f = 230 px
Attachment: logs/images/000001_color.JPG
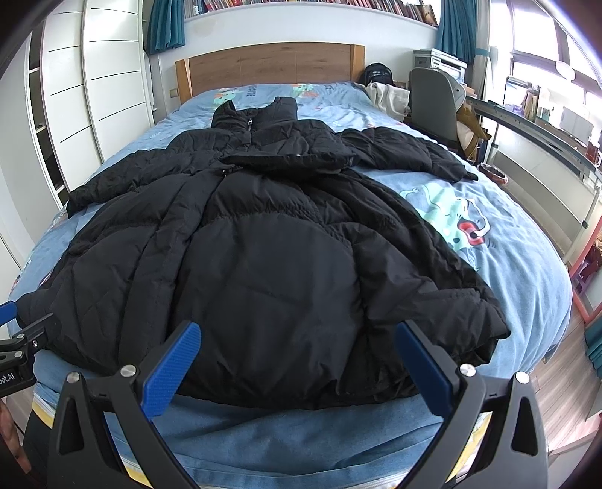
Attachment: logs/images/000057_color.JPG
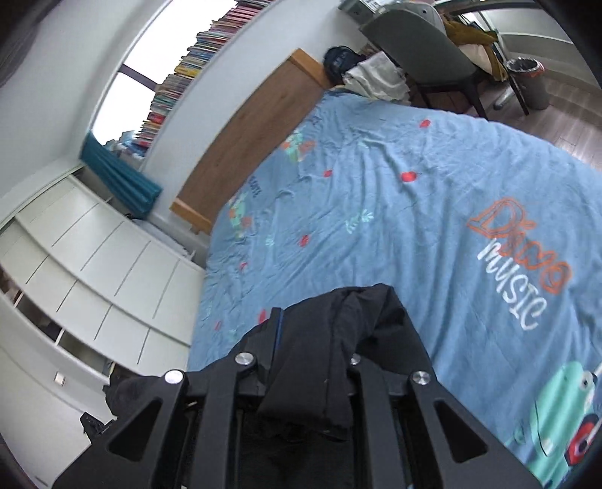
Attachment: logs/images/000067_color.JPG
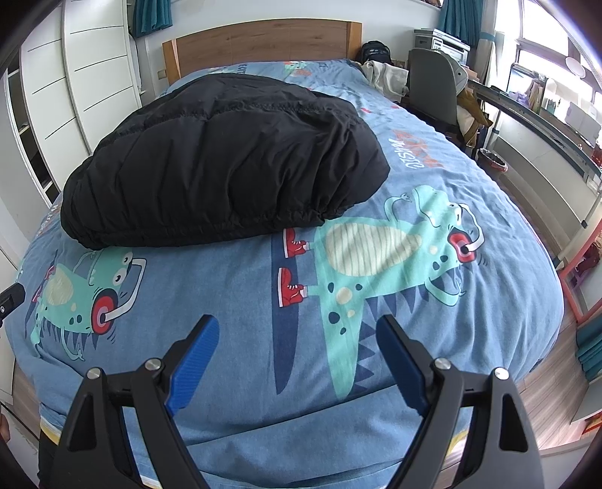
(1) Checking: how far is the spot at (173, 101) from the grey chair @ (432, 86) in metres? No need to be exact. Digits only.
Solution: 1.38
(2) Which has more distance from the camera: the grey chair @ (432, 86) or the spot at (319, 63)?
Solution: spot at (319, 63)
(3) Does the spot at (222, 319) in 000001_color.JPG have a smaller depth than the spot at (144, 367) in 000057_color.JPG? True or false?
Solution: True.
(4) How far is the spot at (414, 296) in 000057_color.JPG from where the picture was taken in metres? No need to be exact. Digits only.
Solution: 0.33
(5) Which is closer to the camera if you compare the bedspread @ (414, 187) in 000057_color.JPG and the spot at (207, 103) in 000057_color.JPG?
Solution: bedspread @ (414, 187) in 000057_color.JPG
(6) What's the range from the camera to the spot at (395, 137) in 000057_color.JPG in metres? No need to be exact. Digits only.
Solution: 0.60
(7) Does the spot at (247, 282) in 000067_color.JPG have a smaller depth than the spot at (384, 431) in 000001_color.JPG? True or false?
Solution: False.
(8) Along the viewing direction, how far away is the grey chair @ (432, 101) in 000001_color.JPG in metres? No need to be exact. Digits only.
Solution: 1.01
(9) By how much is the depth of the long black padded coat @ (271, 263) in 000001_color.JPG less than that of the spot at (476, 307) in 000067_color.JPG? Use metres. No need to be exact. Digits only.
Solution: 0.03
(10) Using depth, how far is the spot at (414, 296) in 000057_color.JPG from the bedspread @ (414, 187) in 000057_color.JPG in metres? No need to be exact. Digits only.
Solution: 0.25
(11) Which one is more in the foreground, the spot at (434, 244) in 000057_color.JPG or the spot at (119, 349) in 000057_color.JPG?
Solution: spot at (434, 244) in 000057_color.JPG
